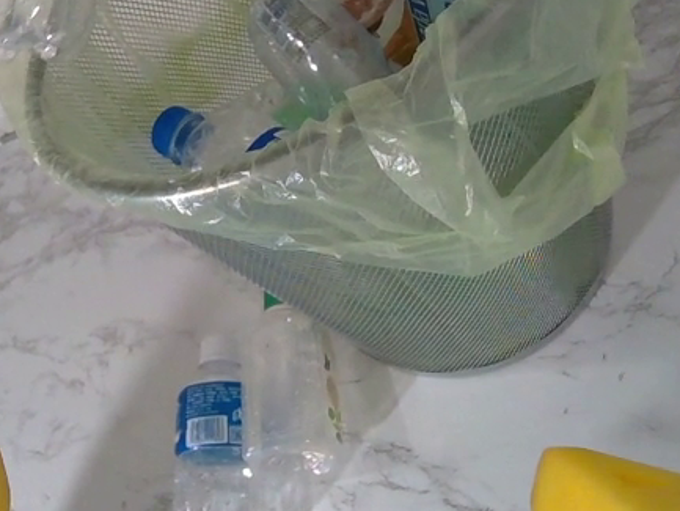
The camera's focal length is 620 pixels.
Test item: indicate whether the bin located at (471, 313) is located left or right of the gripper.
Right
how far ahead of the gripper tips is the bin located at (471, 313) along its axis
A rough figure will do. Spell it out.
Twenty-one centimetres
